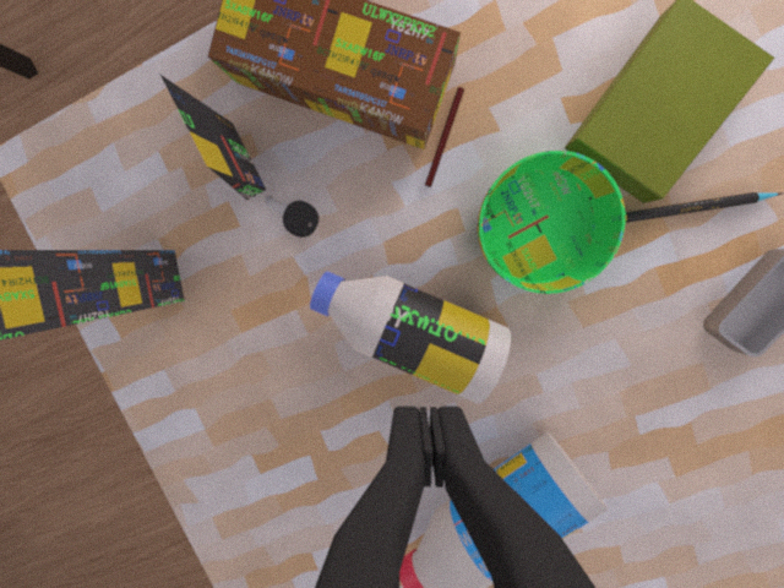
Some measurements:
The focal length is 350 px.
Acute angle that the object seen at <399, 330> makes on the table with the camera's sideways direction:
23°
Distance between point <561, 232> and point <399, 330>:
6 inches
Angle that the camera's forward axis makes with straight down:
8°
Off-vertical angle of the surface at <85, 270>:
0°
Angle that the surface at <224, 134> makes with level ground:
90°
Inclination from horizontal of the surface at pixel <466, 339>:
29°
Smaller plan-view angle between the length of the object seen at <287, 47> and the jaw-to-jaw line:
20°
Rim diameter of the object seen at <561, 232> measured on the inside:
4 inches
